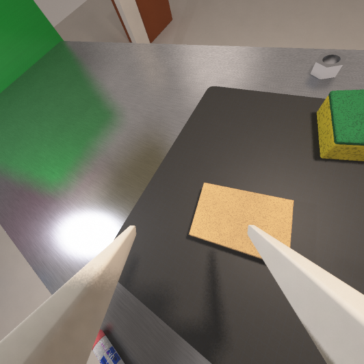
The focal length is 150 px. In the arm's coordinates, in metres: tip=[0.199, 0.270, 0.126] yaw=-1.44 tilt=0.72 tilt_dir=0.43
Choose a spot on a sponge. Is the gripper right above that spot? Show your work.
Sponge: at (342, 125)
Spot straight below the gripper: (204, 238)
Error right in the image ≈ 0.183 m
Error up in the image ≈ 0.126 m
Image right, in the arm's axes = (cos(yaw), sin(yaw)) = (cos(-1.44), sin(-1.44)) = (0.130, -0.991)
Image up, in the arm's axes = (-sin(yaw), cos(yaw)) = (0.991, 0.130)
Move = error right * image right + error up * image up = 0.183 * (0.130, -0.991) + 0.126 * (0.991, 0.130) = (0.149, -0.165) m
Target = tip + move = (0.199, 0.270) + (0.149, -0.165) = (0.348, 0.105) m
Length of the move = sqrt(0.149^2 + (-0.165)^2) = 0.222 m
Lined up (within 0.02 m)? 0.222 >= 0.02, so no
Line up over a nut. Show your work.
Nut: at (328, 69)
Spot straight below the gripper: (204, 238)
Error right in the image ≈ 0.228 m
Error up in the image ≈ 0.262 m
Image right, in the arm's axes = (cos(yaw), sin(yaw)) = (cos(-1.44), sin(-1.44)) = (0.130, -0.991)
Image up, in the arm's axes = (-sin(yaw), cos(yaw)) = (0.991, 0.130)
Move = error right * image right + error up * image up = 0.228 * (0.130, -0.991) + 0.262 * (0.991, 0.130) = (0.289, -0.192) m
Target = tip + move = (0.199, 0.270) + (0.289, -0.192) = (0.488, 0.078) m
Length of the move = sqrt(0.289^2 + (-0.192)^2) = 0.347 m
Lined up already (within 0.02 m)? 0.347 >= 0.02, so no
